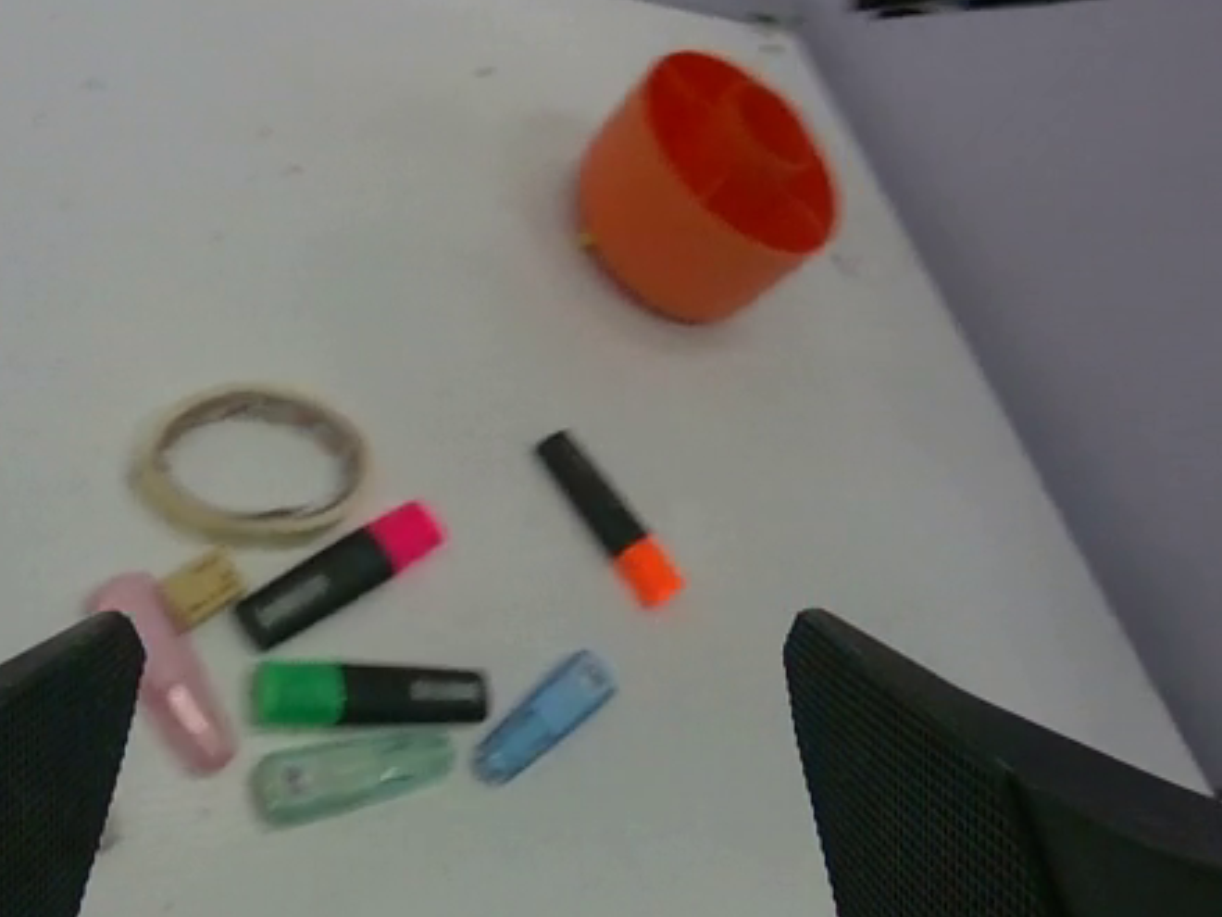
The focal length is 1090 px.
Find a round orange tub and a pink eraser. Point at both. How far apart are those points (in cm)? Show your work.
Round orange tub: pixel (704, 179), depth ≈ 62.6 cm
Pink eraser: pixel (179, 696), depth ≈ 41.8 cm
Gap in the image plane ≈ 35.6 cm
Depth gap = 62.6 − 41.8 = 20.8 cm
Distance = √(gap in the image plane² + depth gap²) = √(35.6² + 20.8²) = 41.2 cm
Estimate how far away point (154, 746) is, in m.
0.415
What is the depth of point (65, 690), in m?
0.126
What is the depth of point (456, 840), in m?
0.456
